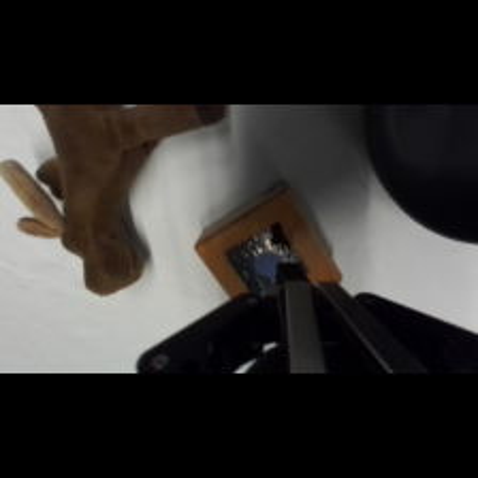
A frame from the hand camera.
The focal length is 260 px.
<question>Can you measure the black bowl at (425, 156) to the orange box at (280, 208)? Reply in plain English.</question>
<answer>It comes to 0.126 meters.</answer>
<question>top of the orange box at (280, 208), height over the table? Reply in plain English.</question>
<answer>Its top is 0.037 meters up.</answer>
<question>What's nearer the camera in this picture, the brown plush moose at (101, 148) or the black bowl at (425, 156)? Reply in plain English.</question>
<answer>The brown plush moose is in front.</answer>
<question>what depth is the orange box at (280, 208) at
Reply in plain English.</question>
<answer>Looks like 0.193 meters.</answer>
